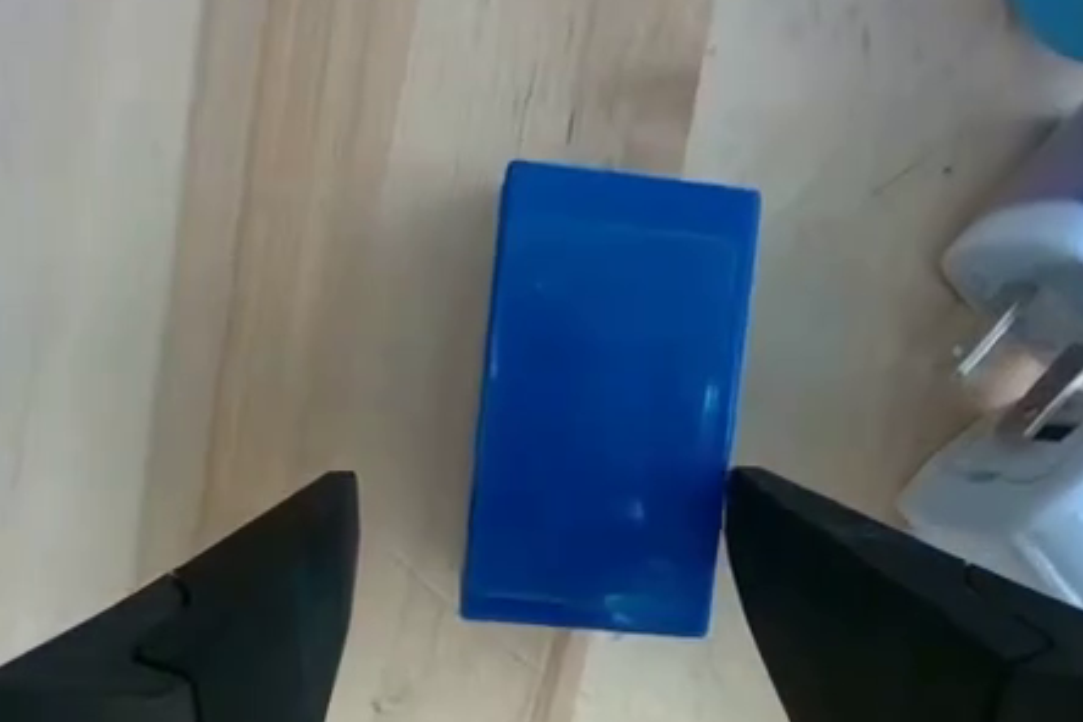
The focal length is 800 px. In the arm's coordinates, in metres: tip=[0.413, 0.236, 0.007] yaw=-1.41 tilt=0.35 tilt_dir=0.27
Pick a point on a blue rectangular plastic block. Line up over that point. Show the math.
Blue rectangular plastic block: at (625, 247)
Spot straight below the gripper: (560, 511)
Gap right in the image ≈ 0.008 m
Gap up in the image ≈ 0.035 m
Image right, in the arm's axes = (cos(yaw), sin(yaw)) = (cos(-1.41), sin(-1.41)) = (0.160, -0.987)
Image up, in the arm's axes = (-sin(yaw), cos(yaw)) = (0.987, 0.160)
Move = gap right × image right + gap up × image up = 0.008 × (0.160, -0.987) + 0.035 × (0.987, 0.160) = (0.036, -0.002) m
New position = tip + move = (0.413, 0.236) + (0.036, -0.002) = (0.449, 0.234) m
Length of the move = √(0.036² + (-0.002)²) = 0.036 m
Lined up already (within 0.02 m)? 0.036 ≥ 0.02, so no
